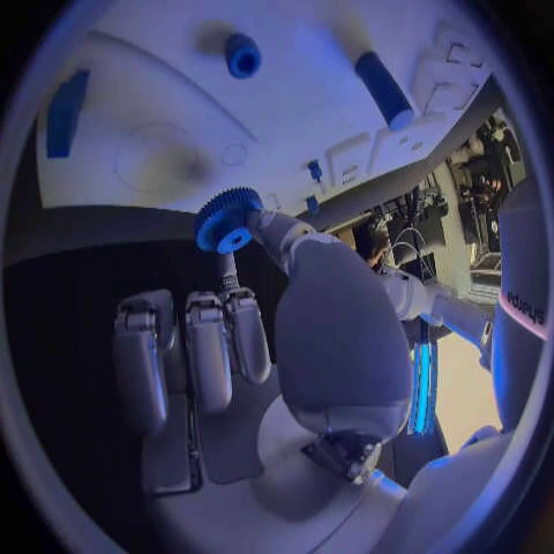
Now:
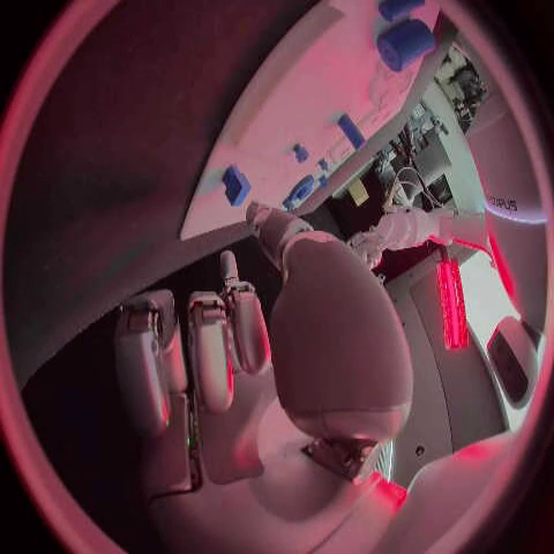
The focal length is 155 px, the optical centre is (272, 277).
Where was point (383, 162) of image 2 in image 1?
[380, 220]
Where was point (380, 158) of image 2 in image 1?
[377, 215]
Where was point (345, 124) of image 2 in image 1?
[372, 67]
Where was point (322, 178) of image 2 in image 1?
[311, 198]
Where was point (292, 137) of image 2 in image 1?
[229, 14]
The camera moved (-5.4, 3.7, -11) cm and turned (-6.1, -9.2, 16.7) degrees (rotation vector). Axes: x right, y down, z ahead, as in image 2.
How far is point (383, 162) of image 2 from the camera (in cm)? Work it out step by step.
Same point in image 1: (380, 220)
Lens distortion: too large to triangulate
Depth by eye ≈ 104.3 cm
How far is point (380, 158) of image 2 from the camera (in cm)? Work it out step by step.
Same point in image 1: (377, 215)
Lens distortion: too large to triangulate
Depth by eye ≈ 106.1 cm
